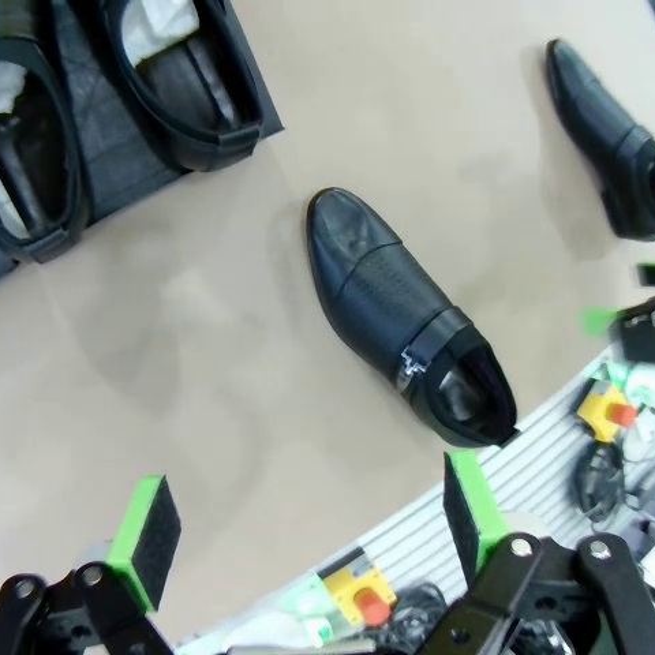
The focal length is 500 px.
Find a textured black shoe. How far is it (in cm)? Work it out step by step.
Pixel: (384, 306)
Edge pixels: (307, 215), (503, 442)
Apparent size = sqrt((503 - 307)**2 + (442 - 215)**2) = 300 px
Physical size ~ 26.2 cm
Distance from the camera = focal length * physical size / apparent size = 500 * 26.2 / 300 = 43.7 cm
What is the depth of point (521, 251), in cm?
50.4
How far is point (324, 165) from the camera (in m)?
0.43
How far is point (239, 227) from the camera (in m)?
0.41
